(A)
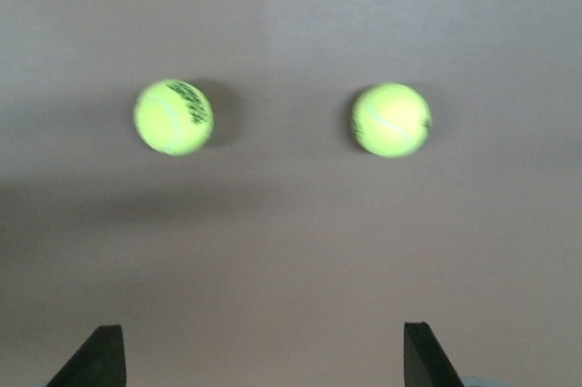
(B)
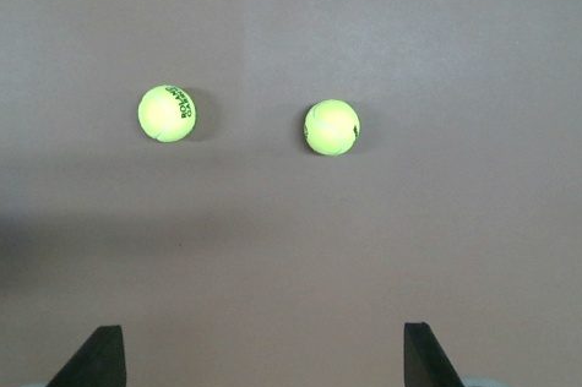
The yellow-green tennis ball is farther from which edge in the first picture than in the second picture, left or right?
Right.
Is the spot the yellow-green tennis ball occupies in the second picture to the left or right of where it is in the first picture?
Right.
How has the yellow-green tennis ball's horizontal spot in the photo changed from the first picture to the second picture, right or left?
Right.
